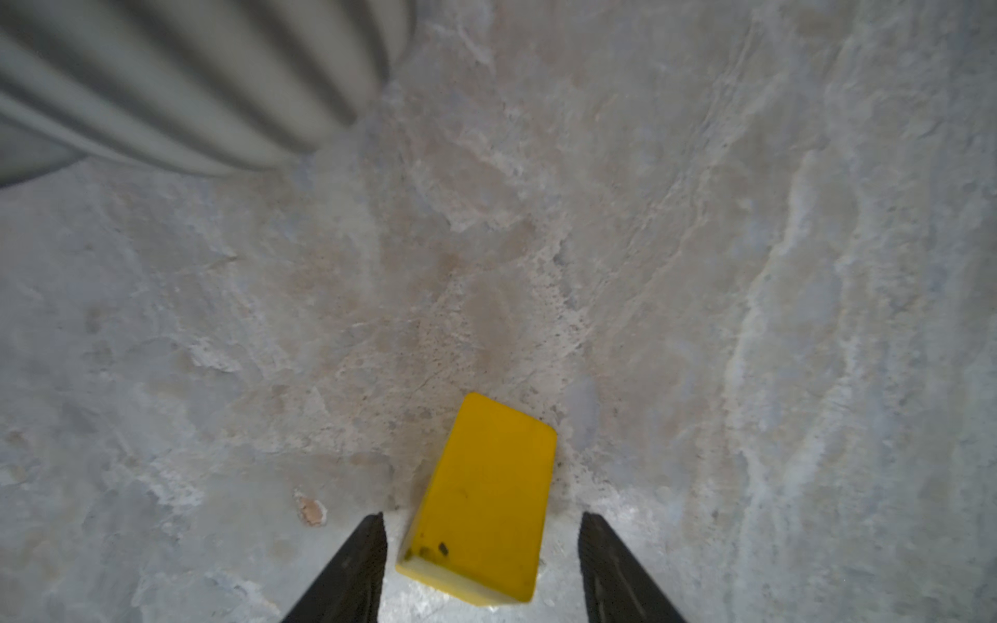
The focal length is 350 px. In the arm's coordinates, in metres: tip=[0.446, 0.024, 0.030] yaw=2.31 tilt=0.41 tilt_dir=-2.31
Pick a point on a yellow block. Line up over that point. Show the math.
Yellow block: pixel (472, 539)
Where the gripper would land: (475, 537)
Offset right in the image ≈ -0.001 m
Offset up in the image ≈ 0.006 m
Image right, in the arm's axes = (cos(yaw), sin(yaw)) = (cos(2.31), sin(2.31)) = (-0.674, 0.739)
Image up, in the arm's axes = (-sin(yaw), cos(yaw)) = (-0.739, -0.674)
Move = offset right × image right + offset up × image up = -0.001 × (-0.674, 0.739) + 0.006 × (-0.739, -0.674) = (-0.004, -0.005) m
New position = tip + move = (0.446, 0.024) + (-0.004, -0.005) = (0.442, 0.019) m
Distance to move = √((-0.004)² + (-0.005)²) = 0.006 m
Lined up to begin with (within 0.02 m)? 0.006 < 0.02, so yes
